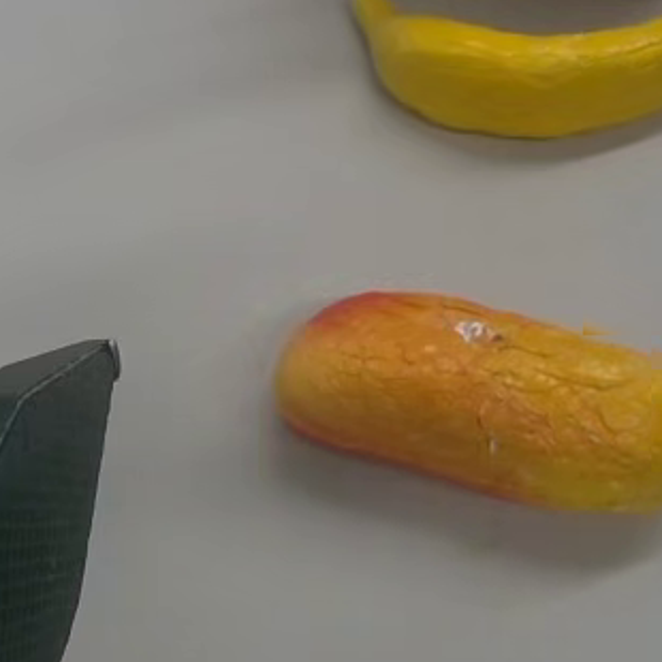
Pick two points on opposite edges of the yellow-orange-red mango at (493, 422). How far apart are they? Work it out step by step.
Actual size ≈ 4.3 cm
Edges: (475, 487), (523, 316)
Apparent size = √((523 − 475)² + (487 − 316)²) = 178 px
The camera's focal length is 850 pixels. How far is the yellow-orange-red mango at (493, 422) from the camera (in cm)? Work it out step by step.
Depth = focal length × actual size ÷ apparent size = 850 × 4.3 ÷ 178 = 20.5 cm
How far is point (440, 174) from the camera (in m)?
0.268
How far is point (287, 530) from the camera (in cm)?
20.7
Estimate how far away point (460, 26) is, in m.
0.266
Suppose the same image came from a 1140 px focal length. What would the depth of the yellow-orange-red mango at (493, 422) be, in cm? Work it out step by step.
Depth = focal length × actual size ÷ apparent size = 1140 × 4.3 ÷ 178 = 27.5 cm
